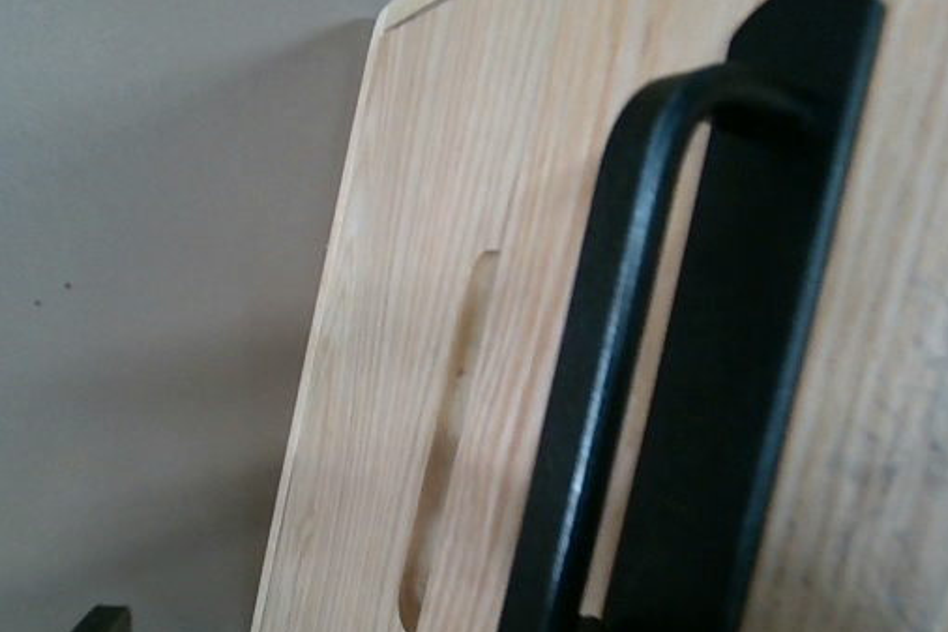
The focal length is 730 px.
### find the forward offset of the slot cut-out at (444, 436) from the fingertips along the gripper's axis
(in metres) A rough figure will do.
Approximately 0.06 m.

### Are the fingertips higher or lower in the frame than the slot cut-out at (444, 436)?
In the frame, the fingertips appear lower than the slot cut-out at (444, 436).

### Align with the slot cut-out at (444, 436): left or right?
Right, as far as I can tell.

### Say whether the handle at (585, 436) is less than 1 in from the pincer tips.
no

